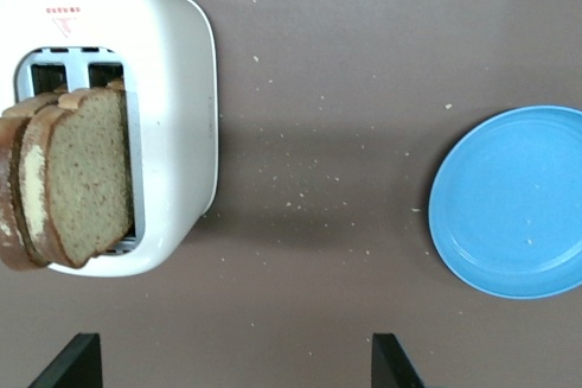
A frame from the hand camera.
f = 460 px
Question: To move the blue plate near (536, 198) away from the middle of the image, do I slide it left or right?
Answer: Right.

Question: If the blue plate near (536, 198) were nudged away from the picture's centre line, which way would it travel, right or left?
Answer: Right.

